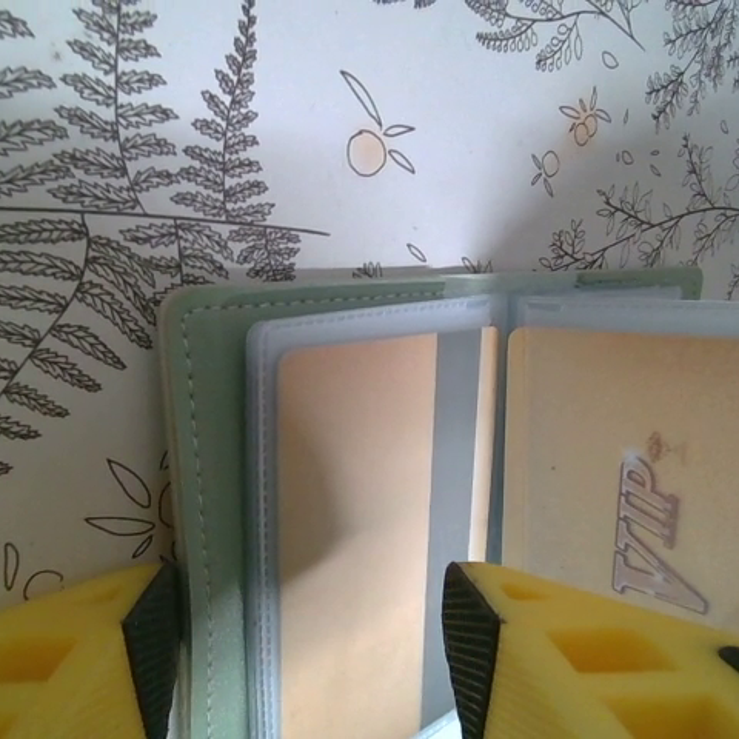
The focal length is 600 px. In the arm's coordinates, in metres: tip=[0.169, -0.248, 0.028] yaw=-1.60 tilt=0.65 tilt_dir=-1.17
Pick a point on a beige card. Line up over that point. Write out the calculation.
Beige card: pixel (357, 493)
Spot straight below the gripper: (289, 572)
Offset right in the picture ~ 0.015 m
Offset up in the picture ~ 0.010 m
Picture right, in the arm's axes = (cos(yaw), sin(yaw)) = (cos(-1.60), sin(-1.60)) = (-0.029, -1.000)
Picture up, in the arm's axes = (-sin(yaw), cos(yaw)) = (1.000, -0.029)
Move = offset right * picture right + offset up * picture up = 0.015 * (-0.029, -1.000) + 0.010 * (1.000, -0.029) = (0.010, -0.015) m
Target = tip + move = (0.169, -0.248) + (0.010, -0.015) = (0.179, -0.263) m
Length of the move = sqrt(0.010**2 + (-0.015)**2) = 0.018 m
Lined up before the move (within 0.02 m)? 0.018 < 0.02, so yes
